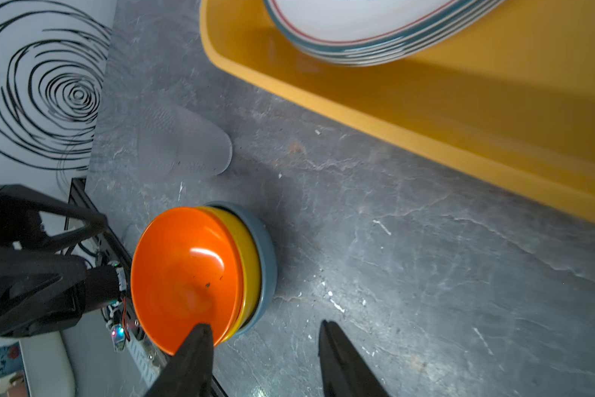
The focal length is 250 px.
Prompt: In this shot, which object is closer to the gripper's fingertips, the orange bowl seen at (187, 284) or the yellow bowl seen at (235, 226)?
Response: yellow bowl

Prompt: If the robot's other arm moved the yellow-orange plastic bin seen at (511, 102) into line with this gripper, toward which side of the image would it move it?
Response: left

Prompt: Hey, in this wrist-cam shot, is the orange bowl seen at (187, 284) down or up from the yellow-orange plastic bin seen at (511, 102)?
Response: down

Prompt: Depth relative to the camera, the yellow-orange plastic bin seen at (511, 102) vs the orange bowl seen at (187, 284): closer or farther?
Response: closer

